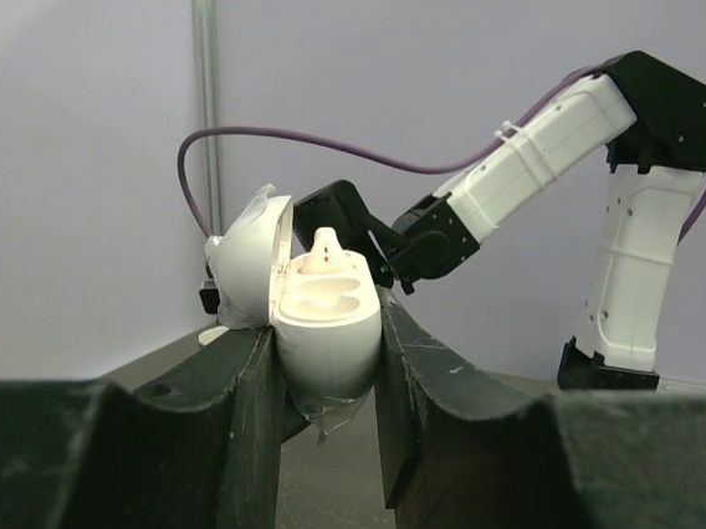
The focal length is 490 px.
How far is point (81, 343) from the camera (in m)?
0.81
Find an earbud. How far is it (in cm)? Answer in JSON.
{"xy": [327, 257], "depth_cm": 12.5}
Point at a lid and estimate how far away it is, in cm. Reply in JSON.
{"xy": [250, 261], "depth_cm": 10.2}
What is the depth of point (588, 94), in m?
0.42
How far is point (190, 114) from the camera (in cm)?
101.4
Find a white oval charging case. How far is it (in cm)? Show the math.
Position in the image: (325, 316)
Endpoints: (253, 217), (369, 387)
Apparent span = √((369 - 253)² + (387 - 217)²) = 206 px
Real span ≈ 4.6 cm
Depth = focal length × real span / apparent span = 490 × 4.6 / 206 = 10.9 cm
